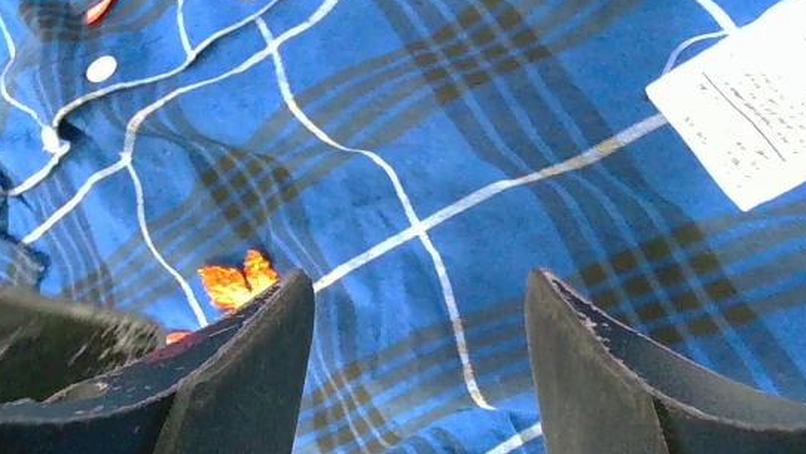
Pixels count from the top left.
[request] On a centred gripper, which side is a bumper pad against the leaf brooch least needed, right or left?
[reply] right
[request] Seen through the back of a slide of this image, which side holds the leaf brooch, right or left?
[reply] right
